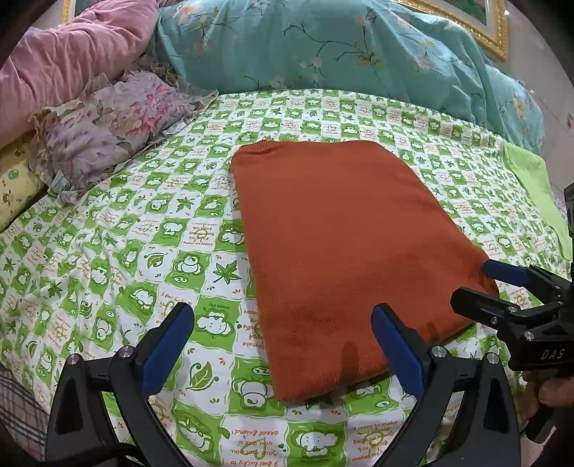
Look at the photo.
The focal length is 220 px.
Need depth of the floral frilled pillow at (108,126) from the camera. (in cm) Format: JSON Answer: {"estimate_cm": 29.5}
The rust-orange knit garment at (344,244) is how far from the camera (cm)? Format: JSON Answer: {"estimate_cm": 17.6}
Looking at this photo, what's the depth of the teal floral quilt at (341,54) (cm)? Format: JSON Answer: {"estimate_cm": 37.4}
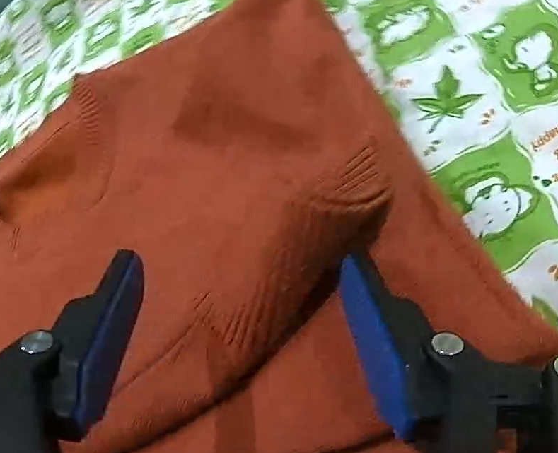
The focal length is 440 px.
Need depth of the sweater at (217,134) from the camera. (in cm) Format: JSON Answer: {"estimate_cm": 20.3}
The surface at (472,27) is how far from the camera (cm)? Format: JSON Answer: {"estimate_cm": 15.2}
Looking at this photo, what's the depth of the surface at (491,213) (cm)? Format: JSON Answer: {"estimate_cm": 13.2}
